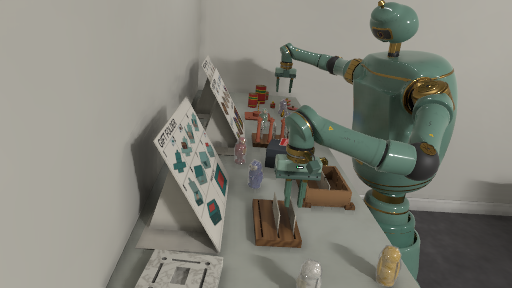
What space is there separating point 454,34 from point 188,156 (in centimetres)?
227.2

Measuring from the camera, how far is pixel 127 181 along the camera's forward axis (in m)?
0.871

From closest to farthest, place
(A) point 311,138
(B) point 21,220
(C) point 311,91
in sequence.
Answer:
(B) point 21,220 < (A) point 311,138 < (C) point 311,91

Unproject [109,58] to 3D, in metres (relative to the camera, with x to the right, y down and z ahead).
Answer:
(-0.261, -0.152, 0.683)

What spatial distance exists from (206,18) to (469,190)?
2302 millimetres

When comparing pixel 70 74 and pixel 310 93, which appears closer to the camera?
pixel 70 74

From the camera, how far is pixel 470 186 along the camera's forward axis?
290.3 cm

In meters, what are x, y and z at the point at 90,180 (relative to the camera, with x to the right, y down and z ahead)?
(-0.272, 0.060, 0.630)

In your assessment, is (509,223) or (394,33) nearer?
(394,33)

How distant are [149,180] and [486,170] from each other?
8.783 ft

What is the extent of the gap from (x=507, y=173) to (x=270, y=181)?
96.09 inches

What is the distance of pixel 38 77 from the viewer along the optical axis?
1.433 ft

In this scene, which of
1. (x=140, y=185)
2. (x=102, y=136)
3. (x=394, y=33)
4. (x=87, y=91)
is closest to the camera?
(x=87, y=91)

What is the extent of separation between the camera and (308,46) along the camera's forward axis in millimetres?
2496

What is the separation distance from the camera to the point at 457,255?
2.404 m

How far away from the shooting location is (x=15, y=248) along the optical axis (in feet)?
1.355

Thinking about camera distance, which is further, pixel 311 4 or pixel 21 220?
pixel 311 4

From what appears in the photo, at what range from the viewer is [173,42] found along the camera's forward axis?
1392 mm

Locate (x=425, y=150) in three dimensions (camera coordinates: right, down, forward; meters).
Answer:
(0.391, 0.015, 0.884)

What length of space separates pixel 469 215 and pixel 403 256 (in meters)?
1.841

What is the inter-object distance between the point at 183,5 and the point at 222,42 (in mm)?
883

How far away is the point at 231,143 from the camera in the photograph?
153.9 cm

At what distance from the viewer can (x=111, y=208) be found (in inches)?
29.92
